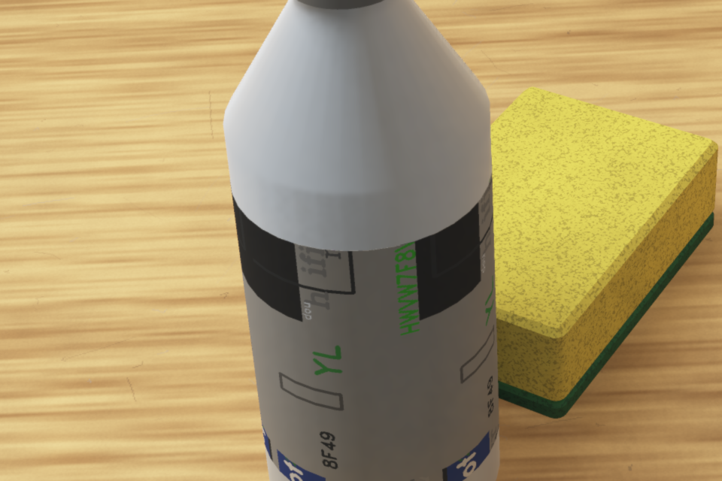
Q: Estimate the distance from the camera to the surface at 342,154. Answer in inches. Number only.
A: 18.3
Q: How far away from the viewer does the surface at 317,141 sit (inches)? Number only.
A: 18.3
Q: How far is it from the surface at 642,158 over to the sponge located at 585,236 (inches)? Number only.
A: 1.7
